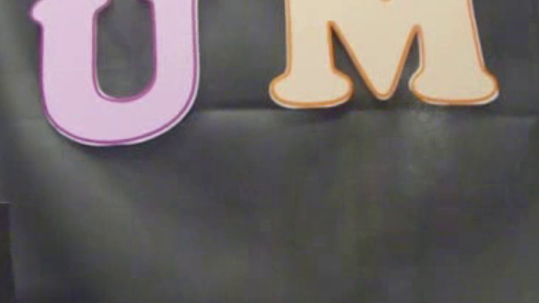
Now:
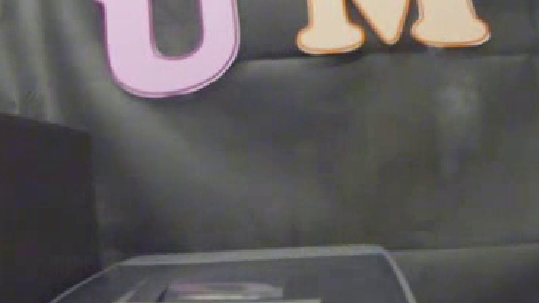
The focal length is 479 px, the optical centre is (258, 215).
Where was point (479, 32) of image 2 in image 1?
[487, 88]
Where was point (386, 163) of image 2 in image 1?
[365, 241]
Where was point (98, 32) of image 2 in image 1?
[34, 60]
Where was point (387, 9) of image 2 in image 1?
[382, 54]
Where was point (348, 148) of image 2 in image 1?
[322, 222]
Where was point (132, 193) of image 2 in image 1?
[63, 259]
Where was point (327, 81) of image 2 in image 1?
[303, 140]
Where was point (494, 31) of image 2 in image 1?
[503, 87]
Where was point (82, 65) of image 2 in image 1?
[15, 98]
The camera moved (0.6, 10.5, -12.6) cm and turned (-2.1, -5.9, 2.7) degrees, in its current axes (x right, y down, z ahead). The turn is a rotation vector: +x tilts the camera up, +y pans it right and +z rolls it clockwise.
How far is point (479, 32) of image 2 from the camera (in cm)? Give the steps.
Match in image 1: (487, 88)
Lens distortion: too large to triangulate
Estimated depth ≈ 69.4 cm
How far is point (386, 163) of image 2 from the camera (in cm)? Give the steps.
Match in image 1: (365, 241)
Lens distortion: too large to triangulate
Estimated depth ≈ 74.5 cm
